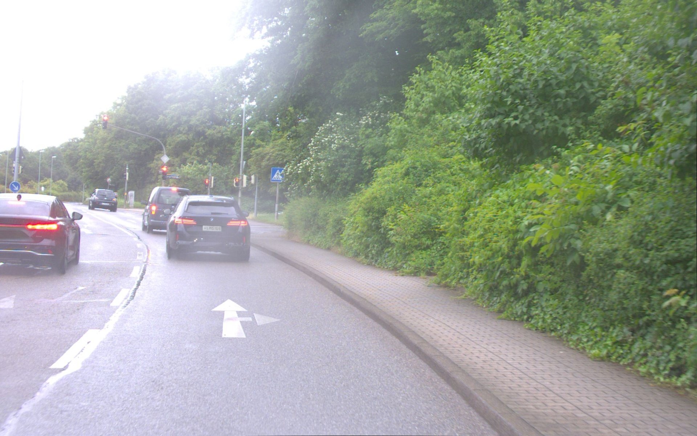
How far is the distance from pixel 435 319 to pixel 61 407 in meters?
6.59

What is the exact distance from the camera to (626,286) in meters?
11.2

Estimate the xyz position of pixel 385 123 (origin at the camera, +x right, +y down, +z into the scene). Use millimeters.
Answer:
(1226, -2795, 38909)

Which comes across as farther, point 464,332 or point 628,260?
point 464,332

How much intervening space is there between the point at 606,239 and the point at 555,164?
3425mm

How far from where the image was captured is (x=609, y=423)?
804cm

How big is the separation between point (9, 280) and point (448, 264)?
8.12 m

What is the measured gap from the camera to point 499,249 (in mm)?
15533

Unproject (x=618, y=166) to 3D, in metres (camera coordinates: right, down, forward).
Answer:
(2.87, -0.49, 13.10)

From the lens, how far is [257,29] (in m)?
44.8

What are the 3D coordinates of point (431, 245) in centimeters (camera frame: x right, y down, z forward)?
(164, 60, 2388)

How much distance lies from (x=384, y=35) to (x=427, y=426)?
32.0 m

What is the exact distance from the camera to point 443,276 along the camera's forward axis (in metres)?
20.3

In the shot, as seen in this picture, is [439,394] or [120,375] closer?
[439,394]

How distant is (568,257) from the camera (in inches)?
525

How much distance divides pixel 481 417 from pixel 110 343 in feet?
16.9

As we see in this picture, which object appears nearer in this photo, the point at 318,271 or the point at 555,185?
the point at 555,185

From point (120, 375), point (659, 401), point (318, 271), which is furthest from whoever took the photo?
point (318, 271)

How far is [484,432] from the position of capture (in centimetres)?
816

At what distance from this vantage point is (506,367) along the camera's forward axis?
10518 millimetres

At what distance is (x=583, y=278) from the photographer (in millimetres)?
13274

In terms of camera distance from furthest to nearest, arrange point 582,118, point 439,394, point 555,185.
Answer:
1. point 582,118
2. point 555,185
3. point 439,394

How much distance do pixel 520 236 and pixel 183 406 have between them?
6532 millimetres
